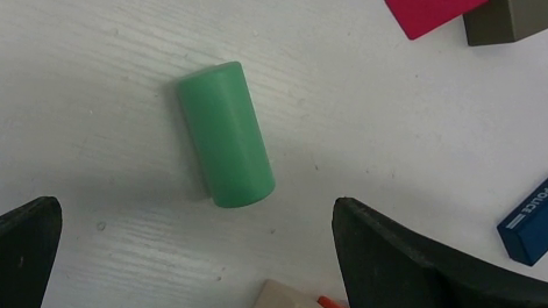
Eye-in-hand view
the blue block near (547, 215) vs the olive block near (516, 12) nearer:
The olive block.
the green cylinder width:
0.028 m.
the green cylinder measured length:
0.059 m.
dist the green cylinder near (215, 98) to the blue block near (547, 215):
0.238 m.
